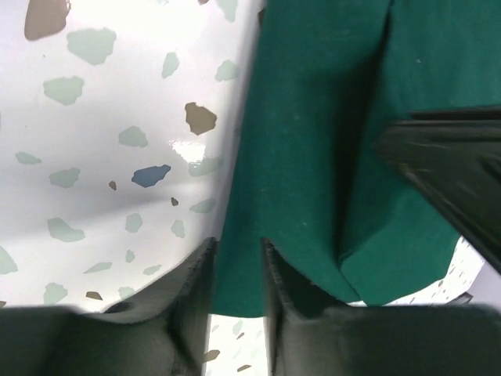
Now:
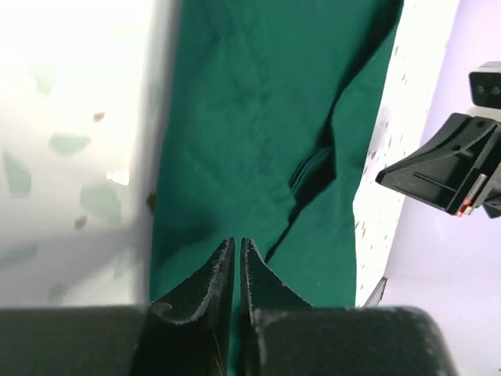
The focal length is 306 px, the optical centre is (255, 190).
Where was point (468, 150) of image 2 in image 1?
out of view
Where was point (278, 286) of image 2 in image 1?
on the gripper
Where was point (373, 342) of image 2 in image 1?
on the gripper
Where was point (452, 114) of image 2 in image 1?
out of view
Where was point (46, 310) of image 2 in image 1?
on the gripper
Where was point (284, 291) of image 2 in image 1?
on the gripper
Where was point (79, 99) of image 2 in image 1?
out of view
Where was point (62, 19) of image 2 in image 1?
out of view
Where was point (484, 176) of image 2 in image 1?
out of view
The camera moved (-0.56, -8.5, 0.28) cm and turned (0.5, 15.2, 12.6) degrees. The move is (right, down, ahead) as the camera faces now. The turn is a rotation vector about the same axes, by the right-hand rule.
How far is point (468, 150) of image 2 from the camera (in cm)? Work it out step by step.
In image 1: out of view, so can't triangulate
Depth ~ 30.5 cm
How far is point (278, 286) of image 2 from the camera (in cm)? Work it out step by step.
In image 1: it moves with the camera, so can't triangulate
Depth ~ 8.7 cm
